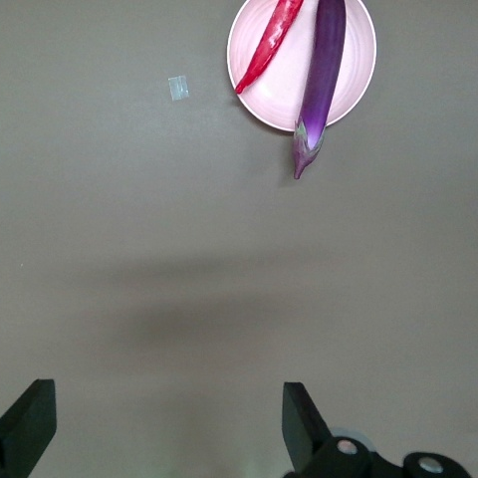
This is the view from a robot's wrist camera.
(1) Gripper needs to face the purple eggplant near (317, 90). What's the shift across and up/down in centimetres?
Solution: 16.5 cm to the right; 22.8 cm up.
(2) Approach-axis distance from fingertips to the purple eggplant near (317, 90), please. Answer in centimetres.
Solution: 34.7 cm.
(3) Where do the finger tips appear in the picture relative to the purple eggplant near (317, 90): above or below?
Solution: Below.
